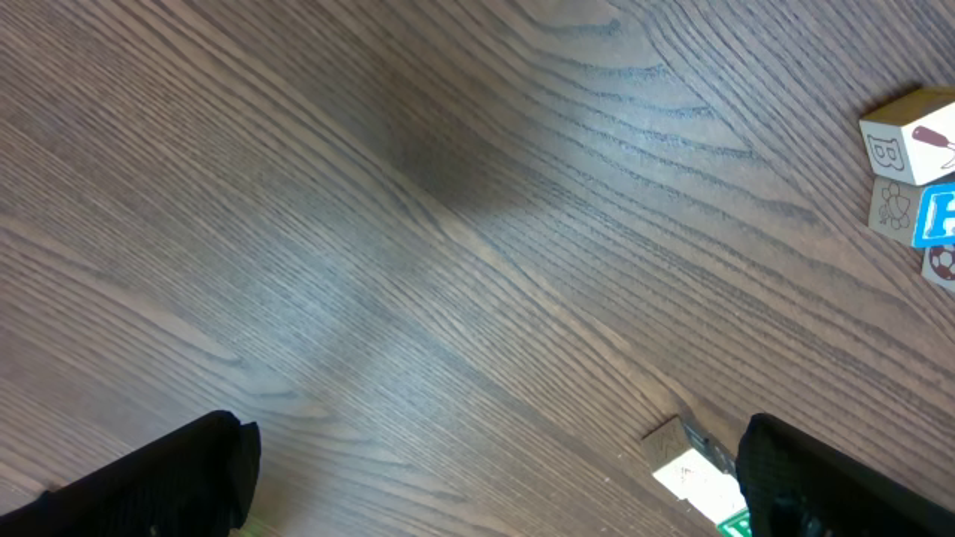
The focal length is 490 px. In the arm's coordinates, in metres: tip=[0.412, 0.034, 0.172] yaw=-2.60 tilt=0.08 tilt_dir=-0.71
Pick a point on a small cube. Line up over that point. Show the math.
Small cube: pixel (910, 127)
Going straight down, the gripper lands at: (486, 208)
Error right in the image ~ 0.183 m
Error up in the image ~ 0.048 m
Image right, in the arm's axes = (cos(yaw), sin(yaw)) = (cos(-2.60), sin(-2.60)) = (-0.857, -0.516)
Image up, in the arm's axes = (-sin(yaw), cos(yaw)) = (0.516, -0.857)
Move = error right * image right + error up * image up = 0.183 * (-0.857, -0.516) + 0.048 * (0.516, -0.857) = (-0.132, -0.136) m
New position = tip + move = (0.412, 0.034) + (-0.132, -0.136) = (0.280, -0.102) m
Distance to move = sqrt((-0.132)**2 + (-0.136)**2) = 0.190 m
Lined up before the move (within 0.02 m)? 0.190 >= 0.02, so no
